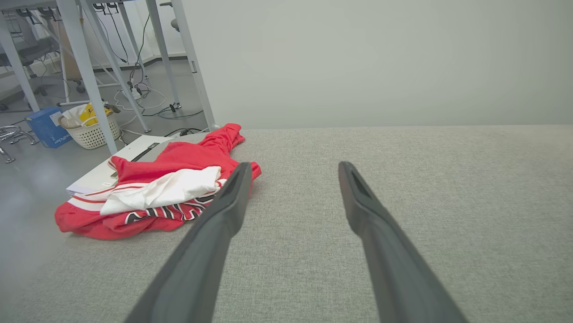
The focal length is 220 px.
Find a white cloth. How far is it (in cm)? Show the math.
Position in the image: (186, 184)
Edge pixels: (100, 212), (220, 173)
Size in pixels = sqrt((220 - 100)^2 + (212 - 173)^2) = 126 px
Real size: about 14.2 cm
Depth = focal length * real size / size in pixels = 220 * 14.2 / 126 = 24.8 cm
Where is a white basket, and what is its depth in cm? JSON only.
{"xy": [86, 135], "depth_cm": 112.1}
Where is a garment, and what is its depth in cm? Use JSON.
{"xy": [80, 220], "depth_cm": 27.0}
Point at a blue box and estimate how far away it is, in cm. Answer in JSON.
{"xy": [52, 135], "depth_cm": 117.6}
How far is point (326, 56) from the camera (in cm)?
58.5
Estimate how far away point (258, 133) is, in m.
0.467
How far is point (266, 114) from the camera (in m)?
0.716
